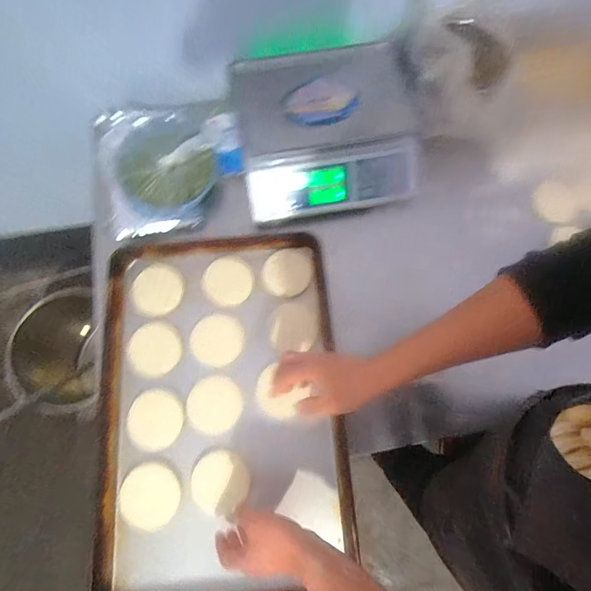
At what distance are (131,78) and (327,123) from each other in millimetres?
497

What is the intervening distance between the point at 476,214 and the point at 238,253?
502 millimetres

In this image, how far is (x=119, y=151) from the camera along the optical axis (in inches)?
27.25

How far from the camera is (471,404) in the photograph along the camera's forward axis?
2.039 feet

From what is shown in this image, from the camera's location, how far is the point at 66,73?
2.597 ft

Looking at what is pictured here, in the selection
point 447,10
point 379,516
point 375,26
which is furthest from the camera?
point 379,516

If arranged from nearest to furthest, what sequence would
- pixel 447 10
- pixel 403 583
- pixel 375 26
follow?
pixel 447 10 < pixel 375 26 < pixel 403 583

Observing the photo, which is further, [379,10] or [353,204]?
[379,10]

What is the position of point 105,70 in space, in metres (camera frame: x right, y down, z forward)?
(-0.434, -0.513, 0.796)

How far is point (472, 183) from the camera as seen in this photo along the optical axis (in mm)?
738

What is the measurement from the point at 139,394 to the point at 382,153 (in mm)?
631

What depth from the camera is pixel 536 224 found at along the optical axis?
0.72 m

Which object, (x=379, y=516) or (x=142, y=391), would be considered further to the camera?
(x=379, y=516)

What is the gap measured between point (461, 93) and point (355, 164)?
0.855 feet

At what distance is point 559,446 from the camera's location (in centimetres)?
30.6

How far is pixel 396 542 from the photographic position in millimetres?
1234

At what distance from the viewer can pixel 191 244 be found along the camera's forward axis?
2.264ft

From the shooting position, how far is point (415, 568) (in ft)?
3.86

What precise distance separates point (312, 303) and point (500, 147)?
0.53 meters

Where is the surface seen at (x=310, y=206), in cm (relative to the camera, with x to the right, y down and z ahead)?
(2.9, -17.4, 68.3)

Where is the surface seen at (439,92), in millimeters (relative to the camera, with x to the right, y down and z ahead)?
(284, -402, 690)

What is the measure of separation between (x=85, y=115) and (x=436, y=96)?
810 mm

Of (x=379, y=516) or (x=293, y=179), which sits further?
(x=379, y=516)
